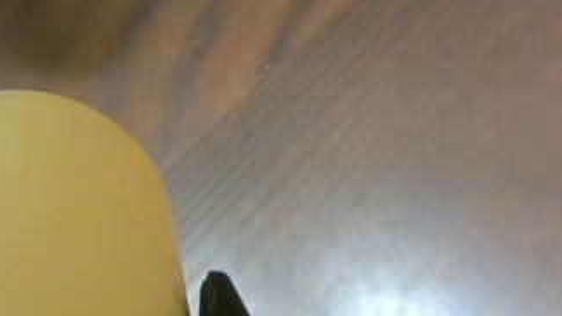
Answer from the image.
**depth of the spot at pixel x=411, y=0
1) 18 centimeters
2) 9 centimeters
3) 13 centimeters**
1) 18 centimeters

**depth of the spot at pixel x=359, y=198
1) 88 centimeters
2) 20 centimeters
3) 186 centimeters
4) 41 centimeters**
2) 20 centimeters

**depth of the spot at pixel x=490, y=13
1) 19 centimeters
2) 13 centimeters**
1) 19 centimeters

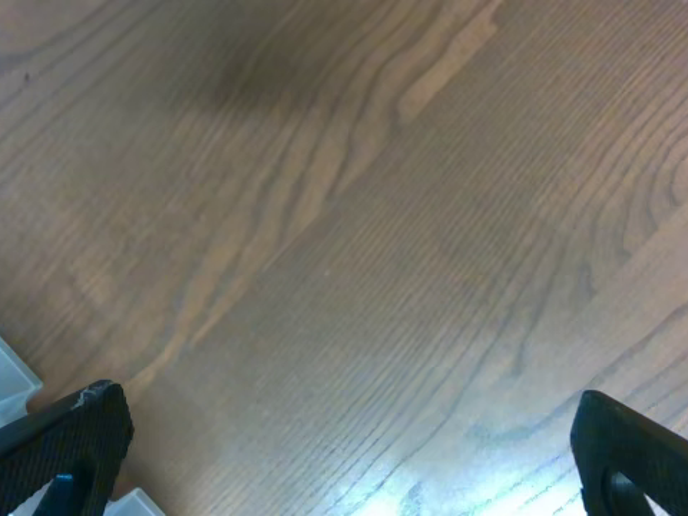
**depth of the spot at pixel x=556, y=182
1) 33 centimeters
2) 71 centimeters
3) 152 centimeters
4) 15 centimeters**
1) 33 centimeters

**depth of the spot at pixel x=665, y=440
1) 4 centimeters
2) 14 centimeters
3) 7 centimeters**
3) 7 centimeters

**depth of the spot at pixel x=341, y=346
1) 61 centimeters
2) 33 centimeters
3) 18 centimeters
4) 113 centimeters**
2) 33 centimeters

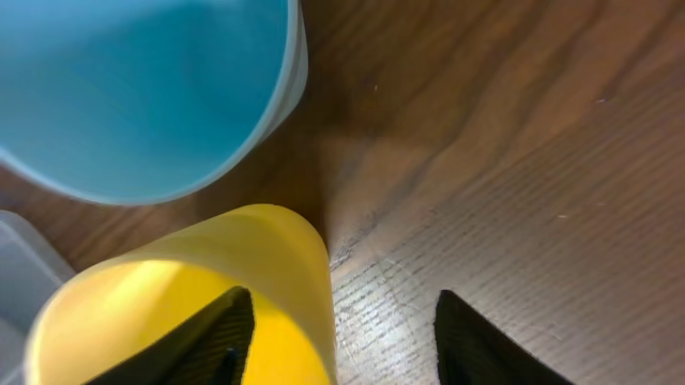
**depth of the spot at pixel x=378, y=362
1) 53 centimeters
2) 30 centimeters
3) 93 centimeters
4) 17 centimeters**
4) 17 centimeters

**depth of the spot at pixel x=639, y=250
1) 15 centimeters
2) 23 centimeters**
1) 15 centimeters

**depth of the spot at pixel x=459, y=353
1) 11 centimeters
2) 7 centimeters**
2) 7 centimeters

